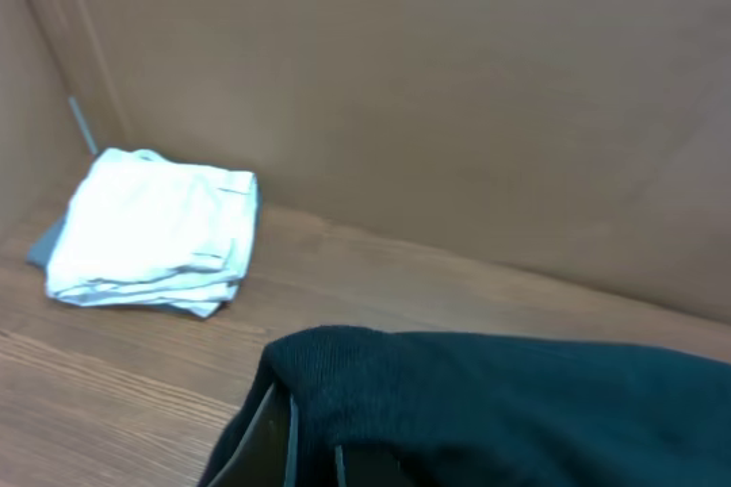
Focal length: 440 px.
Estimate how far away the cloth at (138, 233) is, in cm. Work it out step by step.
True size ~ 27.8 cm
Edges: (67, 218), (249, 257)
Size in pixels = sqrt((249 - 67)**2 + (257 - 218)**2) = 186 px
Depth = focal length * true size / size in pixels = 440 * 27.8 / 186 = 65.8 cm
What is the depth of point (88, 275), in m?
0.613
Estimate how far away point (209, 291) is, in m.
0.641
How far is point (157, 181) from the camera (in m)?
0.705
